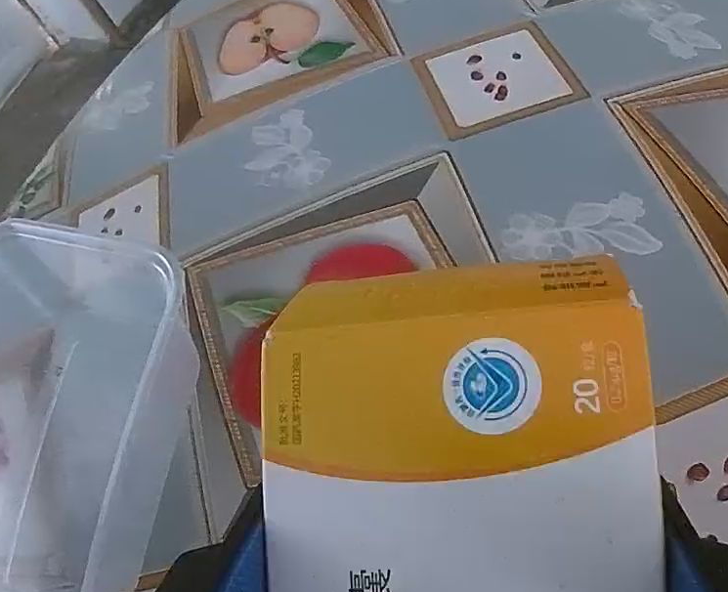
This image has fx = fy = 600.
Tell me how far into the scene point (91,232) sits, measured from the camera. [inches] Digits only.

11.8

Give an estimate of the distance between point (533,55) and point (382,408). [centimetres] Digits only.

22.1

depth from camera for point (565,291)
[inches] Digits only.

4.5

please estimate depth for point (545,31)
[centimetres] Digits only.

27.4

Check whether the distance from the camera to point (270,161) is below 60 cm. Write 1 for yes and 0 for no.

1

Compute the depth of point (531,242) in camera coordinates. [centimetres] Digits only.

21.9

